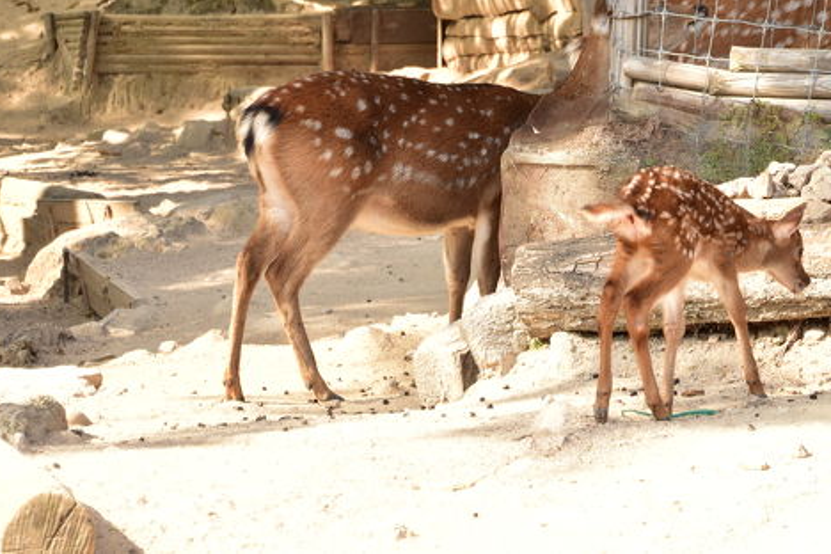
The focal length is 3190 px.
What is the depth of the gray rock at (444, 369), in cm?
1223.4
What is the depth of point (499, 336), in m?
11.88
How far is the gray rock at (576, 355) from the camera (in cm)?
1135.5
